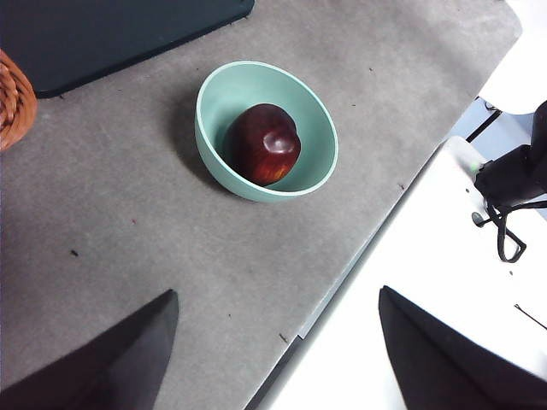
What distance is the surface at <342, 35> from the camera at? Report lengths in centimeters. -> 48.6
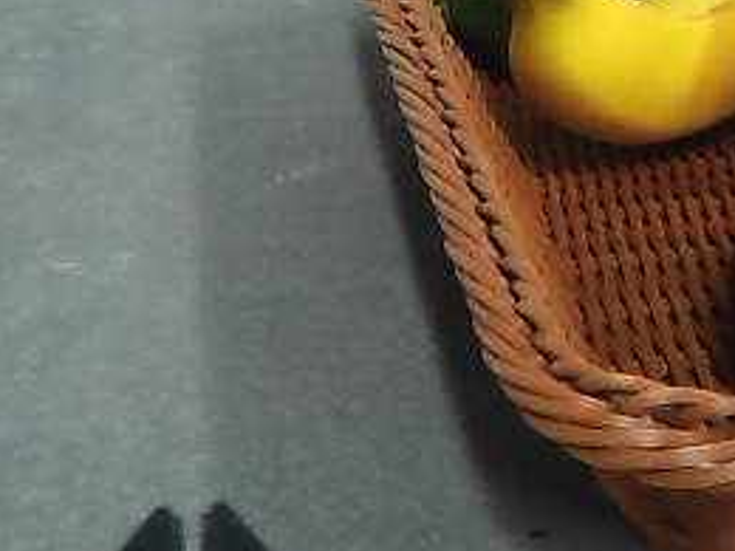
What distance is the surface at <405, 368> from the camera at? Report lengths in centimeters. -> 32.5
